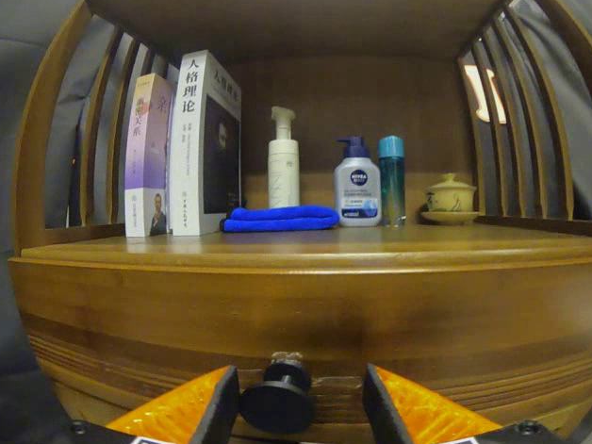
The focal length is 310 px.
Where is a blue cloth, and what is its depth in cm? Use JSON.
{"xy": [307, 217], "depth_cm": 35.6}
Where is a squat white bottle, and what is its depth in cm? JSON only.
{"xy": [358, 174], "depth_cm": 38.5}
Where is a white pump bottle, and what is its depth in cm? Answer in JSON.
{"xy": [283, 149], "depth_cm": 39.5}
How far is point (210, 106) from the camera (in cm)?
32.7
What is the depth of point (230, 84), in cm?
38.6
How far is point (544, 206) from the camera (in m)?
0.275
